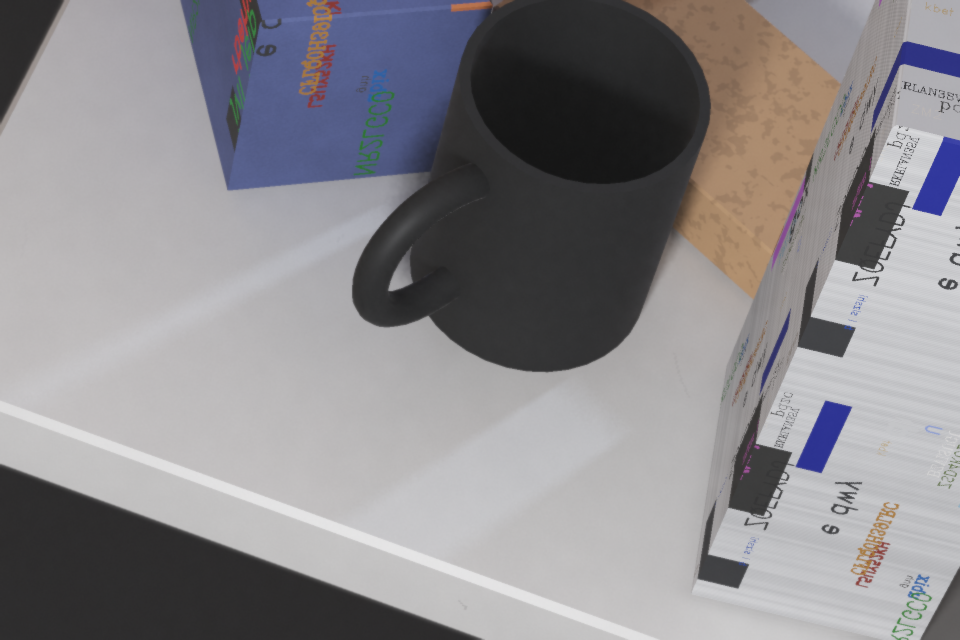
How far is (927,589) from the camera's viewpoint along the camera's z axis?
0.97 m

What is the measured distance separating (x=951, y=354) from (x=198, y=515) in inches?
8.93

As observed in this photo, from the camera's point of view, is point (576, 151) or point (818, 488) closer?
point (818, 488)

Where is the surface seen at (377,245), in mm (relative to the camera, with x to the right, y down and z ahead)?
(-27, -20, 960)

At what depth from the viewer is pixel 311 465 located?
0.99 metres

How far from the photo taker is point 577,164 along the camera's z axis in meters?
1.05

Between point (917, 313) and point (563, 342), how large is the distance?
0.529ft

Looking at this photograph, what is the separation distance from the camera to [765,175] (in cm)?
104.6

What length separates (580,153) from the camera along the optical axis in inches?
41.09

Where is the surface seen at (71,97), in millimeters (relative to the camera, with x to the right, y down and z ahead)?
(-117, -64, 1050)

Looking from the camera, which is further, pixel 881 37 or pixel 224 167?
pixel 224 167

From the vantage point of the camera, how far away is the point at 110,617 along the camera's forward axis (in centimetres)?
174.6

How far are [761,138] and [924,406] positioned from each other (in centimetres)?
17.0

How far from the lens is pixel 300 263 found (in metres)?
1.03

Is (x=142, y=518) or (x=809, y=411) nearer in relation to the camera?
(x=809, y=411)

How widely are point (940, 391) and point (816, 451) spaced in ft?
0.14

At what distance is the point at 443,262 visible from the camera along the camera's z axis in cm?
100.6
